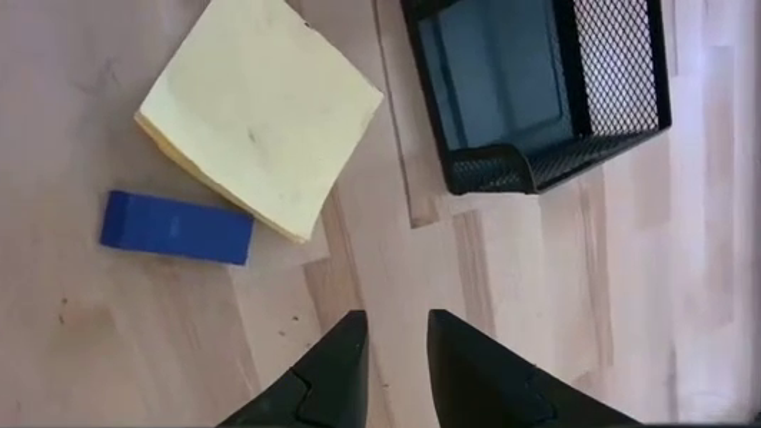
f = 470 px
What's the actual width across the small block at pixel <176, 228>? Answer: About 1.9 centimeters, judging by the image.
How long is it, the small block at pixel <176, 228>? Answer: It measures roughly 5.0 centimeters.
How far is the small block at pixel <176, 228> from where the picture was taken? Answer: I'd estimate 16.5 centimeters.
